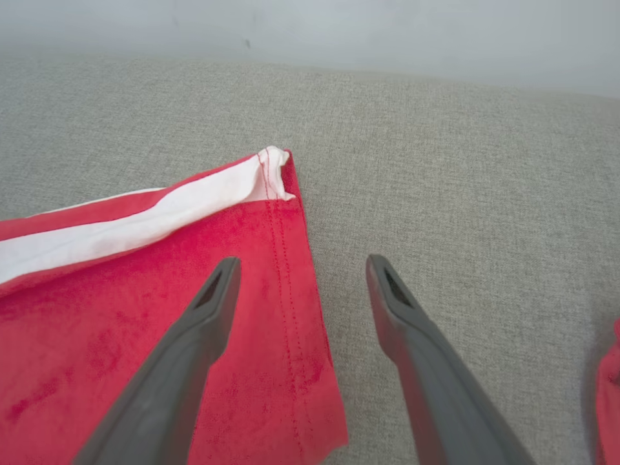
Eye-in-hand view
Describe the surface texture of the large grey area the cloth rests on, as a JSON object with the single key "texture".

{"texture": "fine woven, speckled fabric"}

Is the distance from the camera to point x=434, y=343 smaller than the distance from the camera to the garment @ x=62, y=310? (Y/N)

Y.

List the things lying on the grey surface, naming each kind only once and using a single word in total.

Cloth

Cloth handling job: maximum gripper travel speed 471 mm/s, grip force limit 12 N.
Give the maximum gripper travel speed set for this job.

471 mm/s

From where this photo was taken, how far away is point x=516, y=251? I need it in inches. Round it. Say it as you would aloud.

Six inches.

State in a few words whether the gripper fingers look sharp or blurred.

Blurred and out of focus

